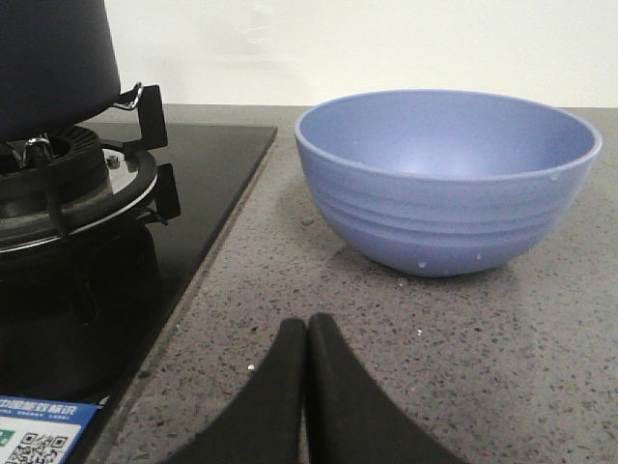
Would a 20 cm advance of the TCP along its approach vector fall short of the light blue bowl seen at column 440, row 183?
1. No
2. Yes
1

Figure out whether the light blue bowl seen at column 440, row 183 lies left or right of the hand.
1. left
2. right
2

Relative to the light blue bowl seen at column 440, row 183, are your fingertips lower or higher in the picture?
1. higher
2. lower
2

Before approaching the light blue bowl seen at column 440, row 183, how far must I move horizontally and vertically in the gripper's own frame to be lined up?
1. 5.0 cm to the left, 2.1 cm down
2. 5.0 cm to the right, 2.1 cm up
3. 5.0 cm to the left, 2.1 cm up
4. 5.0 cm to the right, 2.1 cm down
2

